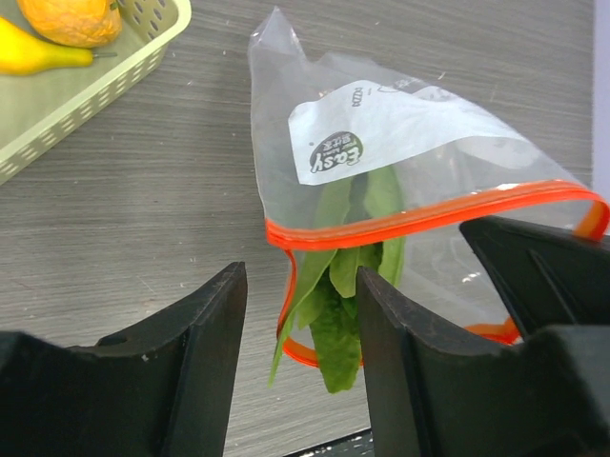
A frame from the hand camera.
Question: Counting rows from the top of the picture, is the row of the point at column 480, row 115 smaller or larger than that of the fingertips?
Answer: The row number is smaller for the point at column 480, row 115.

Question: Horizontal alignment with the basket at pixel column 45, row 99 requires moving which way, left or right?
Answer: For the basket at pixel column 45, row 99, it's left.

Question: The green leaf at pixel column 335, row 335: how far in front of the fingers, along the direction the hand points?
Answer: Around 1.0 centimetres forward.

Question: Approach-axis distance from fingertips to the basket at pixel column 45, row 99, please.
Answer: 15.7 centimetres in the pointing direction.

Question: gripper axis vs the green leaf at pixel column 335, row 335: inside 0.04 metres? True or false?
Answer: False.

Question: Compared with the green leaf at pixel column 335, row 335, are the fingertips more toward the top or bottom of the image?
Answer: The fingertips are nearer the top of the image than the green leaf at pixel column 335, row 335.

